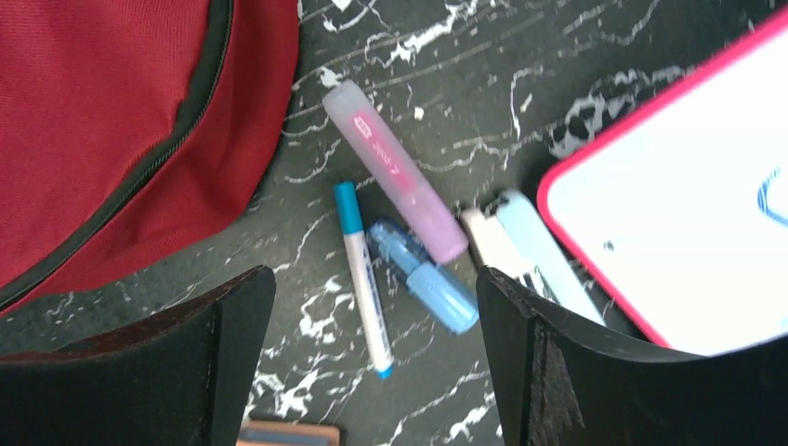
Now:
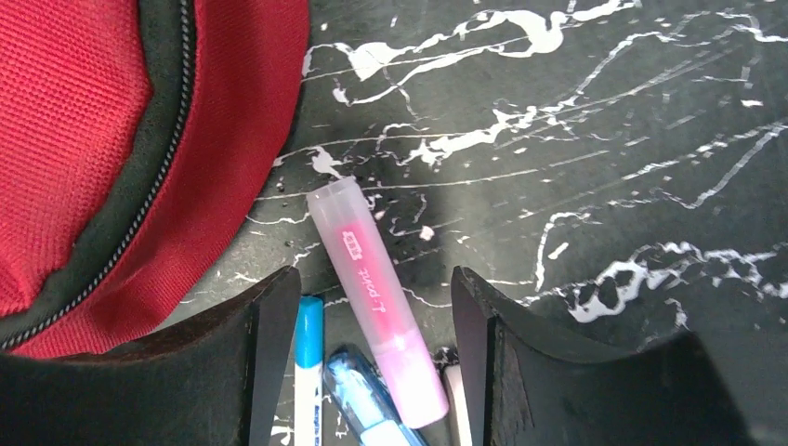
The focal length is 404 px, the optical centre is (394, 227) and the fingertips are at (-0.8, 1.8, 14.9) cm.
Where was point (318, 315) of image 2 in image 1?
[352, 193]
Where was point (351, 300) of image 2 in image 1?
[374, 174]
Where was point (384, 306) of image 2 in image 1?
[397, 167]
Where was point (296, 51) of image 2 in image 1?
out of view
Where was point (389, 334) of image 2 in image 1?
[407, 188]
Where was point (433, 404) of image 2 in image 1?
[455, 241]
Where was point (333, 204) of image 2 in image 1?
[342, 101]
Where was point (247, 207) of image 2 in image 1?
[281, 123]
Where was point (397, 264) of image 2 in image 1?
[402, 142]
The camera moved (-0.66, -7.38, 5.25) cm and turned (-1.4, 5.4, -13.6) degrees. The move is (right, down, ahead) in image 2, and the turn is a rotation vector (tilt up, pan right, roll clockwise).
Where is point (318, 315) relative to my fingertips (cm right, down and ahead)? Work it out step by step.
In image 1: (352, 193)
Lens distortion: small
Corrected for the turn = (352, 193) rotated by (1.4, -5.4, 13.6) degrees = (324, 169)
Shift in y = 169 − 315 = -146 px
Pixels from centre = 169 − 227 = -58 px
Depth = (focal length × move down − pixels from centre × move ahead) ÷ shift = (404 × (-7.38) − (-58) × 5.25) ÷ (-146) = (-2981.52 − (-304.5)) ÷ (-146) = -2677.02 ÷ (-146) = 18.3 cm
Right of the camera = (x − centre x) × depth ÷ focal length = (318 − 394) × 18.3 ÷ 404 = -3.4 cm
Down from the camera = (y − centre y) × depth ÷ focal length = (315 − 227) × 18.3 ÷ 404 = 4.0 cm
From the fingertips = (right, down, depth) − fingertips = (-3.4, 4.0, 18.3) − (-0.8, 1.8, 14.9) = (-2.6, 2.2, 3.4) cm
Between the fingers? no
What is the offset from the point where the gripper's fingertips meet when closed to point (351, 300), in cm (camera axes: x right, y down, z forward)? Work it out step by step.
In image 1: (374, 174)
Lens distortion: small
Corrected for the turn = (374, 174) rotated by (1.4, -5.4, 13.6) degrees = (350, 156)
Shift in y = 156 − 300 = -144 px
Pixels from centre = 156 − 227 = -71 px
Depth = (focal length × move down − pixels from centre × move ahead) ÷ shift = (404 × (-7.38) − (-71) × 5.25) ÷ (-144) = (-2981.52 − (-372.75)) ÷ (-144) = -2608.77 ÷ (-144) = 18.1 cm
Right of the camera = (x − centre x) × depth ÷ focal length = (351 − 394) × 18.1 ÷ 404 = -1.9 cm
Down from the camera = (y − centre y) × depth ÷ focal length = (300 − 227) × 18.1 ÷ 404 = 3.3 cm
From the fingertips = (right, down, depth) − fingertips = (-1.9, 3.3, 18.1) − (-0.8, 1.8, 14.9) = (-1.1, 1.5, 3.2) cm
Between the fingers? no
